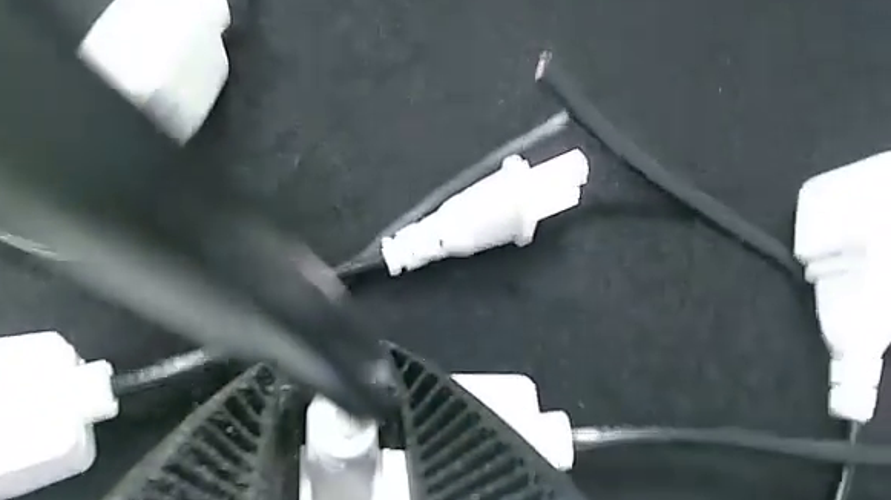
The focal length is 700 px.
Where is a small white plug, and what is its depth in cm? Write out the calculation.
Location: (497, 212)
Opposite edges: (413, 269), (584, 157)
Size in the image = √((584 − 413)² + (269 − 157)²) = 204 px
Actual size ≈ 4.9 cm
Distance = focal length × actual size ÷ size in the image = 700 × 4.9 ÷ 204 = 16.8 cm
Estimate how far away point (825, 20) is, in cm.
20.6
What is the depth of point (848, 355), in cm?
16.8
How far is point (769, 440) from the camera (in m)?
0.170
